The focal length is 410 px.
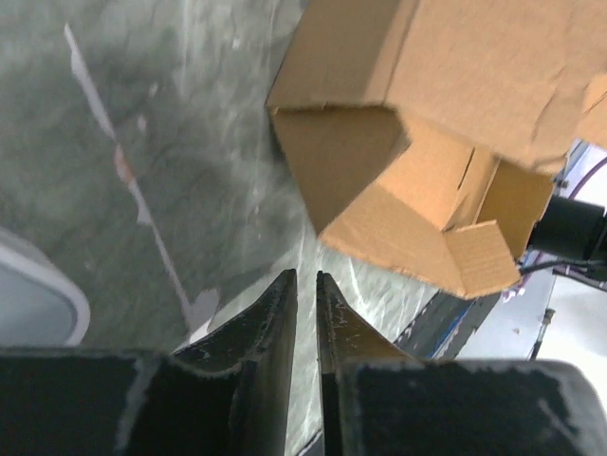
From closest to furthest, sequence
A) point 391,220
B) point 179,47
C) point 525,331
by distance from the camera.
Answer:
point 179,47 → point 391,220 → point 525,331

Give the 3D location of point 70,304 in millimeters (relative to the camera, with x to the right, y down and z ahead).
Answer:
(-47, 16, 85)

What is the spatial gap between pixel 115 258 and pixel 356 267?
123 millimetres

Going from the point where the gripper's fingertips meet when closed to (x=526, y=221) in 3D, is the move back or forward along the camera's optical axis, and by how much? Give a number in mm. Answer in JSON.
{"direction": "forward", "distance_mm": 133}

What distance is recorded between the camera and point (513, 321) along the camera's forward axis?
577 millimetres

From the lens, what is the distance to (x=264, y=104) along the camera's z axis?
0.133m

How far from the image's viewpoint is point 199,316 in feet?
0.464

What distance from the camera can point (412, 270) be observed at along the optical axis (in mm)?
176

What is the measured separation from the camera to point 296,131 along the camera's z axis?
0.122 m

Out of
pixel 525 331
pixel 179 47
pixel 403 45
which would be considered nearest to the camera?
pixel 403 45

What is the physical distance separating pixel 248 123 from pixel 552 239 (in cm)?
37.5

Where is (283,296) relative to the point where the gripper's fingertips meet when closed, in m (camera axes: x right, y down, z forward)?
(-0.007, 0.001, -0.035)

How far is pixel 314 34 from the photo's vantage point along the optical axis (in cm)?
12.2

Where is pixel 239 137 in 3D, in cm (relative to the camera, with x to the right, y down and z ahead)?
(-2.0, -2.9, 13.0)

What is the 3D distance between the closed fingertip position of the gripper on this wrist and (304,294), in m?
0.035

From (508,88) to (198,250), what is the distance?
0.099 m

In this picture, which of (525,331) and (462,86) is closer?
(462,86)

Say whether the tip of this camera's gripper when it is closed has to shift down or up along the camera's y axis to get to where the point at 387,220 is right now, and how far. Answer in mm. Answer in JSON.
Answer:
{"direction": "up", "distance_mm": 22}

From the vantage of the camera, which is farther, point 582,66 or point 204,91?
point 204,91

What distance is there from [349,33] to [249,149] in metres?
0.049

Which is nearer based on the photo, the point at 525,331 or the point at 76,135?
the point at 76,135

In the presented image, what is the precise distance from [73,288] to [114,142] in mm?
38

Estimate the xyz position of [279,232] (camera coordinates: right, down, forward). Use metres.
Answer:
(-0.009, 0.002, 0.157)

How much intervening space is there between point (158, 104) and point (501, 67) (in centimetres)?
8.5

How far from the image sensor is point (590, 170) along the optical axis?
59.9 cm

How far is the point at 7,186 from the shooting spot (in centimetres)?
9.1

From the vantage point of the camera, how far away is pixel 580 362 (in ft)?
3.254
